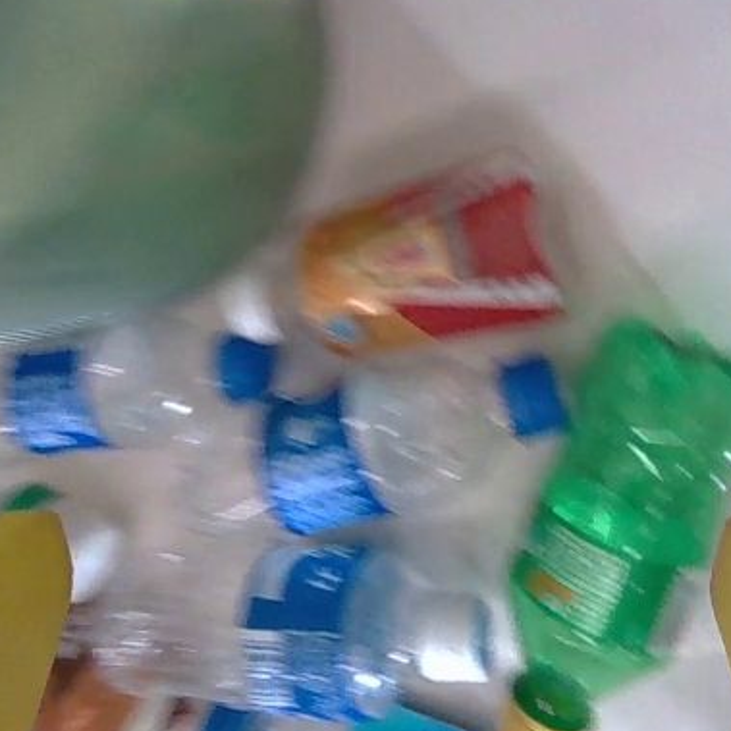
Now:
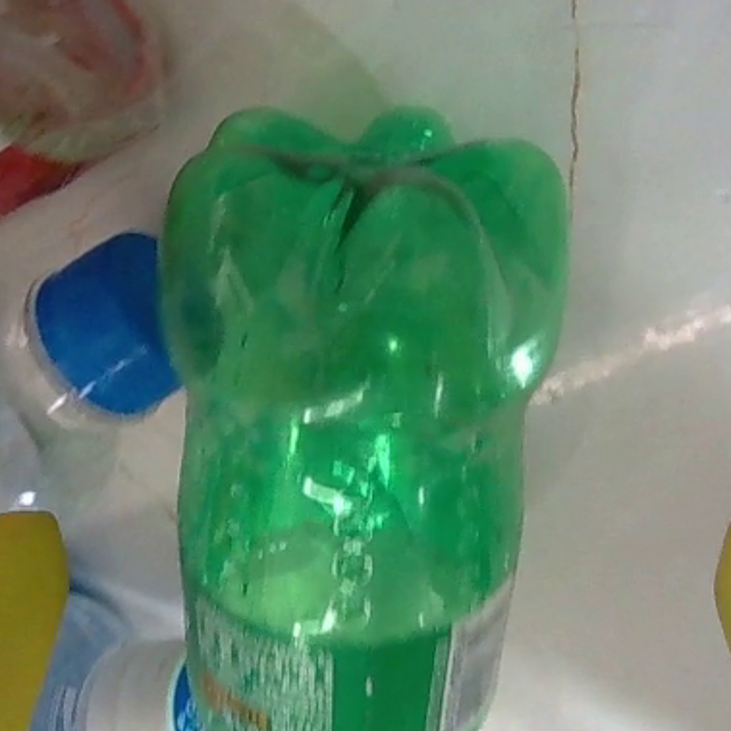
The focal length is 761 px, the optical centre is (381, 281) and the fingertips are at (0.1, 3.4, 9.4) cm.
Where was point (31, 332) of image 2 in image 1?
[495, 389]
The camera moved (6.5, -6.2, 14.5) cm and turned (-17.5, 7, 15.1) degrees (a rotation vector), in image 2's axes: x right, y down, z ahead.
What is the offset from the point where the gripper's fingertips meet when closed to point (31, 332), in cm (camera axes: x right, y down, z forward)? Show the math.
Match in image 1: (495, 389)
Lens distortion: small
Corrected for the turn = (495, 389) rotated by (17.5, -7, -15.1) degrees = (395, 136)
Disparity in x = 395 - 31 = 364 px
Pixels from centre = 395 - 381 = 14 px
Depth = (focal length * move right - pixels from centre * move ahead) / disparity = (761 * 6.5 - 14 * 14.5) / 364 = (4946.5 - 203) / 364 = 4743.5 / 364 = 13.0 cm
Right of the camera = (x - centre x) * depth / focal length = (31 - 381) * 13.0 / 761 = -6.0 cm
Down from the camera = (y - centre y) * depth / focal length = (332 - 281) * 13.0 / 761 = 0.9 cm
Offset = (right, down, depth) - fingertips = (-6.0, 0.9, 13.0) - (0.1, 3.4, 9.4) = (-6.1, -2.5, 3.6) cm
Between the fingers? no
